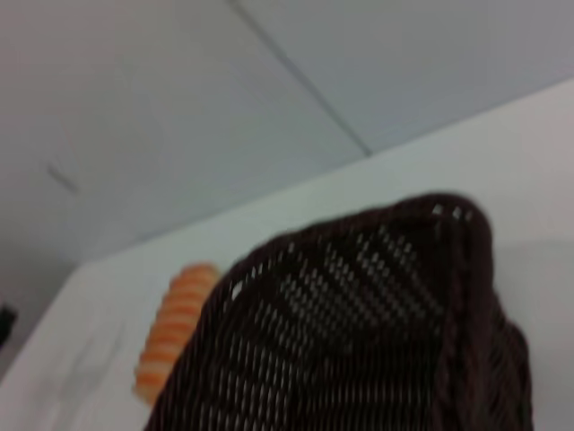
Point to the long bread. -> (175,324)
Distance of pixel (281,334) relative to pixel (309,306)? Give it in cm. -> Around 3.1 cm.
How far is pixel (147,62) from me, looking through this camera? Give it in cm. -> Around 47.3 cm.
